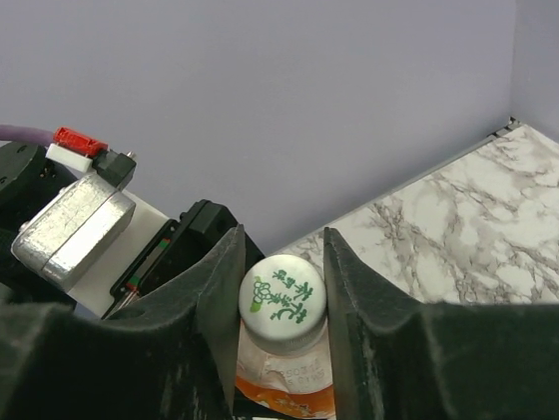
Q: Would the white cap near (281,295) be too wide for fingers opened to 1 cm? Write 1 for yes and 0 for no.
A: 1
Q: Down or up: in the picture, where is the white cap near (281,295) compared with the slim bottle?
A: Up.
